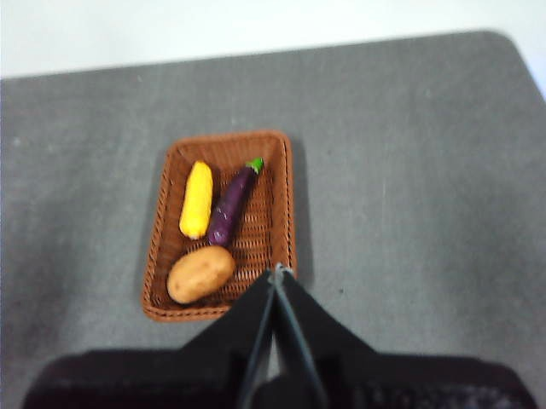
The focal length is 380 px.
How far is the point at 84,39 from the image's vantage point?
756mm

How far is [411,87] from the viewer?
2.281 feet

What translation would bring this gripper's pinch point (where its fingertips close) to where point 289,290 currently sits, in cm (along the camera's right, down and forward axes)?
(0.3, -0.1, -2.4)

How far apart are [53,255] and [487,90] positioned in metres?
0.763

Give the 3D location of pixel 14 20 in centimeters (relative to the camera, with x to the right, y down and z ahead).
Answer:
(-49.8, -34.3, 71.6)

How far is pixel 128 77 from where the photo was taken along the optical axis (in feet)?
2.577

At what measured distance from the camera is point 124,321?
1.728 feet

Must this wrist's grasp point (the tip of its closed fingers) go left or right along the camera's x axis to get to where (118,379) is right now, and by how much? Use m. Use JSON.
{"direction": "left", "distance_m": 0.022}

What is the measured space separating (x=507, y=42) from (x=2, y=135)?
0.977 meters

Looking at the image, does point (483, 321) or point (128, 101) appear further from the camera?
point (128, 101)

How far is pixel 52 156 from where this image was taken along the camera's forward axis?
2.282ft

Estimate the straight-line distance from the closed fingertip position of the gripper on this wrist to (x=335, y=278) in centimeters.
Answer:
41.1

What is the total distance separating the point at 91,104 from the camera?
0.755 meters

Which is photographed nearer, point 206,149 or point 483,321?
point 483,321

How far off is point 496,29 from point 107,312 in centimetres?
85.2

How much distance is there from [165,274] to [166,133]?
0.296 meters

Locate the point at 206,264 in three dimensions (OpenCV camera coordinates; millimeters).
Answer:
(-91, 77, 482)

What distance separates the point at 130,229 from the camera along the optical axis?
60.0 cm

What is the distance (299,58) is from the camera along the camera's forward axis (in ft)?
2.518

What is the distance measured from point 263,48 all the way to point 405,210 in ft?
1.467

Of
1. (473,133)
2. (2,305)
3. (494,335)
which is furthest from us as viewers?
(473,133)

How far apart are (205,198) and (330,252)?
0.646 ft

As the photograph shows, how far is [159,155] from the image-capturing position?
26.46 inches

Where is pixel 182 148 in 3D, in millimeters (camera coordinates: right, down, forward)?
(-150, -85, 599)

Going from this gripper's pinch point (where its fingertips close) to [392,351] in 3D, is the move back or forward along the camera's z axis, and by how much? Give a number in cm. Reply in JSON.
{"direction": "forward", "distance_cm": 34.4}

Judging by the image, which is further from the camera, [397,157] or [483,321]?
[397,157]

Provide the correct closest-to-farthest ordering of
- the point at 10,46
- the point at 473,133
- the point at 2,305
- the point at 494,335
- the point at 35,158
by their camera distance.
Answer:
1. the point at 494,335
2. the point at 2,305
3. the point at 473,133
4. the point at 35,158
5. the point at 10,46
